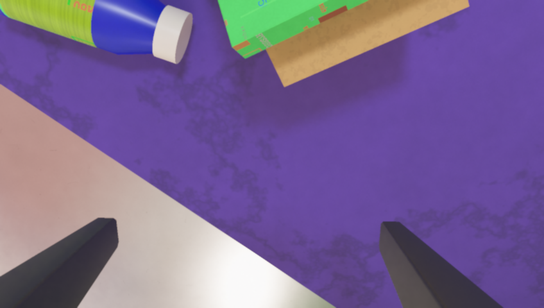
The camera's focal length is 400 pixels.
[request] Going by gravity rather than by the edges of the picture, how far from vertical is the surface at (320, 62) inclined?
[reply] 90°.
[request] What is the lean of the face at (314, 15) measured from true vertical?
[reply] 40°.
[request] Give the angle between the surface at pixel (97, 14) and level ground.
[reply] 10°.
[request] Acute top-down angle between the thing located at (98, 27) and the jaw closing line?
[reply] 18°.
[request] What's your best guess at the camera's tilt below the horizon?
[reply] 60°.
